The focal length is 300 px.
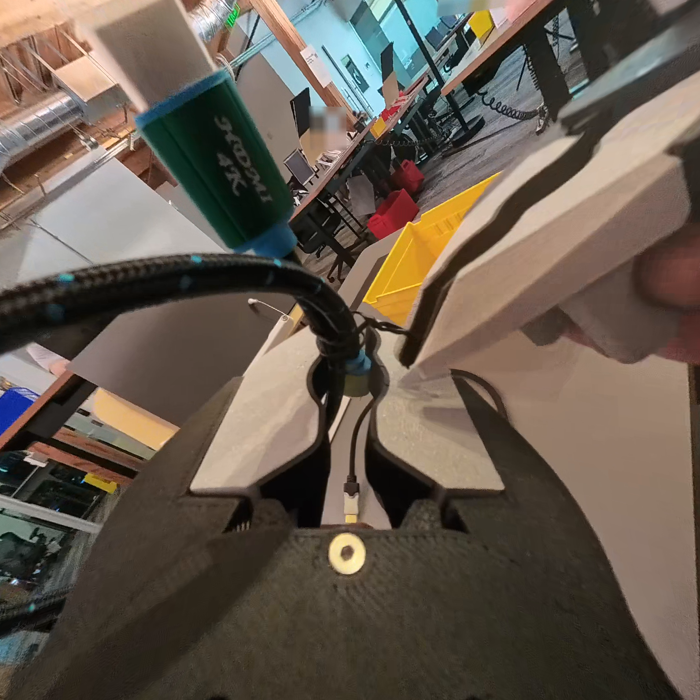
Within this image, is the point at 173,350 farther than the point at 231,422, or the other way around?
the point at 173,350

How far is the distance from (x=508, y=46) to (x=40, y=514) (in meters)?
5.10

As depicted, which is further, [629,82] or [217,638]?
[629,82]

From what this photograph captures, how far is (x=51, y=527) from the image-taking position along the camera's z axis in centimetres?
448.7

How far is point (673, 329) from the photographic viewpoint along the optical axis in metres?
0.09

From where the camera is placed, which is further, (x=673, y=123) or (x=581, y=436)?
(x=581, y=436)

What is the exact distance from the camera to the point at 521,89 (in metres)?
3.00

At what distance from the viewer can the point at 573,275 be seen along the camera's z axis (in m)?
0.07

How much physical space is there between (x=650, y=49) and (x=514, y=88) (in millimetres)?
4421

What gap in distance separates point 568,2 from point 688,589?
1.83 metres

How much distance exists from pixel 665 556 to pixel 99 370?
72.5cm

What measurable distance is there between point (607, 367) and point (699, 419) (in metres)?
0.07

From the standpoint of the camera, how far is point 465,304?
7.4 centimetres

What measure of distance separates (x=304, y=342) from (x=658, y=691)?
0.10 metres

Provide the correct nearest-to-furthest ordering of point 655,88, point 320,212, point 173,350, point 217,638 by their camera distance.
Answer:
point 217,638 → point 655,88 → point 173,350 → point 320,212

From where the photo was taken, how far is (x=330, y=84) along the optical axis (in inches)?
152.01

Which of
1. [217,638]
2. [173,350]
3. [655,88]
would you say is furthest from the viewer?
[173,350]

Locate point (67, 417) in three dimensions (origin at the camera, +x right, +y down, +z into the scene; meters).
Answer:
(-1.311, 0.310, 1.369)

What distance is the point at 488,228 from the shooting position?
91mm

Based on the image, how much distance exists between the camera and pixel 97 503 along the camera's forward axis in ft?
15.79

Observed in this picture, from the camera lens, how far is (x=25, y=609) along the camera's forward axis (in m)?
0.08

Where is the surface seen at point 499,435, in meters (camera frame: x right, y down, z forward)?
(0.037, 0.021, 0.074)

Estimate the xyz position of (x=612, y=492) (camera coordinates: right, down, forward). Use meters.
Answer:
(0.199, 0.108, 0.225)
